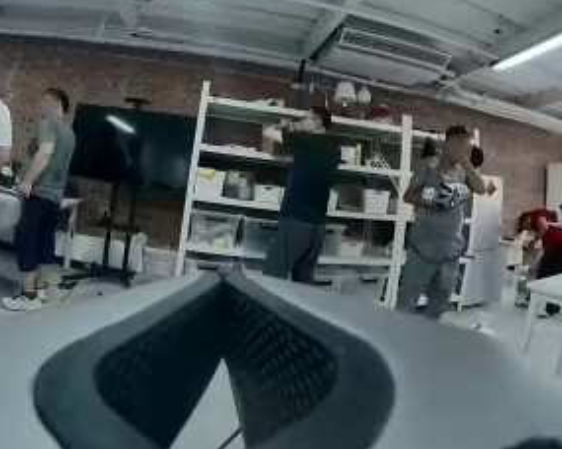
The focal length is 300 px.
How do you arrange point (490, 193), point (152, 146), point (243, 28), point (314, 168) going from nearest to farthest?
point (314, 168)
point (152, 146)
point (243, 28)
point (490, 193)

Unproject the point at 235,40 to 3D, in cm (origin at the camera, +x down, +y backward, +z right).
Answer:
(-209.0, -290.3, -47.3)

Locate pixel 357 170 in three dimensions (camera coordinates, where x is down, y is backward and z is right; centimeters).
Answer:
(-47.3, -271.6, 71.3)

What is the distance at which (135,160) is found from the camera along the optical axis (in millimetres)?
2361

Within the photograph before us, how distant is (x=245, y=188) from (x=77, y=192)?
5.783 feet

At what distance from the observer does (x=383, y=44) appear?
250.4 centimetres

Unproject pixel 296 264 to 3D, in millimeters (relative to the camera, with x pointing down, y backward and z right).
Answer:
(289, -2217, 114)

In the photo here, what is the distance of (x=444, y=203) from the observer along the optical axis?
195.1 centimetres

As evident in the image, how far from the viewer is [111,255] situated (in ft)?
8.830

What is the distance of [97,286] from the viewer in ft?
8.157

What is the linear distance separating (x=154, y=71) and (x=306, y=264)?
2442 millimetres

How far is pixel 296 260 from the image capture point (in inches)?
85.44

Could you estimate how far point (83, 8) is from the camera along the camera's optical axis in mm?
2189

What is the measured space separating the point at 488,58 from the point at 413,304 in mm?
2613

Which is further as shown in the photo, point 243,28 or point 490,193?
point 490,193

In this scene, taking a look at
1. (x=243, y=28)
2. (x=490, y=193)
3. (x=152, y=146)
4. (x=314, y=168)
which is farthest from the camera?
(x=490, y=193)

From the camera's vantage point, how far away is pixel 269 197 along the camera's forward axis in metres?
2.592

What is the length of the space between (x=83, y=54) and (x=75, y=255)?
2.219 metres

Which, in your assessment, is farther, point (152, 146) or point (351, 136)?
point (351, 136)

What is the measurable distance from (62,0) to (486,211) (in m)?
5.414

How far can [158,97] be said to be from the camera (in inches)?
106.49

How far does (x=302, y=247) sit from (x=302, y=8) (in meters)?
2.188

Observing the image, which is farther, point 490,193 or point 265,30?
point 490,193
